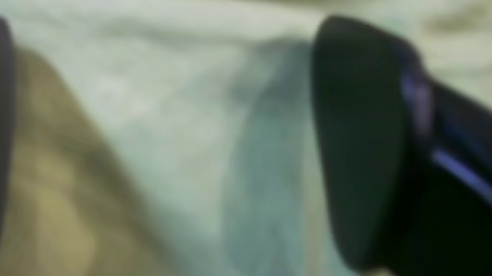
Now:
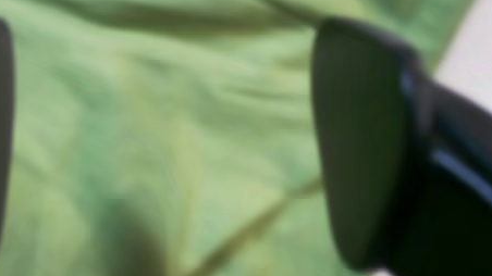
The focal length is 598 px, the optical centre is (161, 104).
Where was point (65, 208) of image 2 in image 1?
out of view
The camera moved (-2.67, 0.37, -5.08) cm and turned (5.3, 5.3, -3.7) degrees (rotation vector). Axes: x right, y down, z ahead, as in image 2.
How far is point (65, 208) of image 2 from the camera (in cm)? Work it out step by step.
Match in image 1: out of view, so can't triangulate
Depth by eye ≈ 17.6 cm
